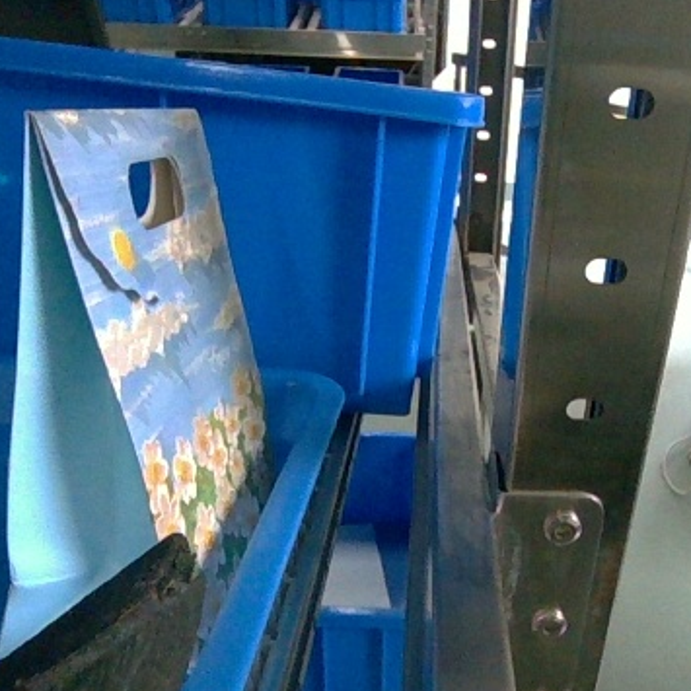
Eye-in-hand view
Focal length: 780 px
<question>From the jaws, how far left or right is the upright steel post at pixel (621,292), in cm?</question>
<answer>It's 4.0 centimetres to the right.</answer>
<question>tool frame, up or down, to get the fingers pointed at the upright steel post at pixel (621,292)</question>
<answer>It's down in the gripper's frame.</answer>
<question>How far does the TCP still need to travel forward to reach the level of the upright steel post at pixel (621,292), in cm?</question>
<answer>14.7 centimetres along the approach axis.</answer>
